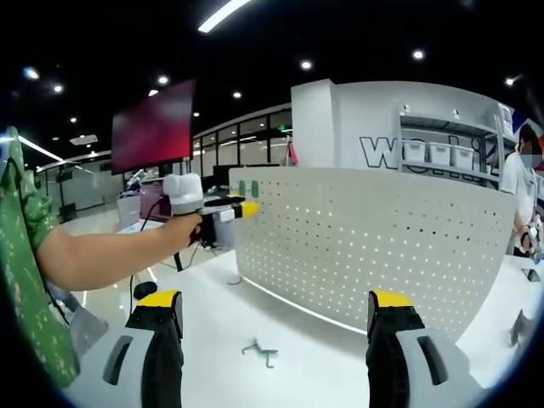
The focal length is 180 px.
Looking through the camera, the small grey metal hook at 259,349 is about 0.31 m away.
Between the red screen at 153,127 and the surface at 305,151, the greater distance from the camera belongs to the surface at 305,151.
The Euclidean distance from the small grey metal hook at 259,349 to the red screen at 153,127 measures 0.88 m.
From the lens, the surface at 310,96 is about 2.39 m away.
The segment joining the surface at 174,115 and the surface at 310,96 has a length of 2.50 m.
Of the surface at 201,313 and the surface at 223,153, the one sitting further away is the surface at 223,153.
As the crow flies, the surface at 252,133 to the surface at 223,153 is 1.25 m.
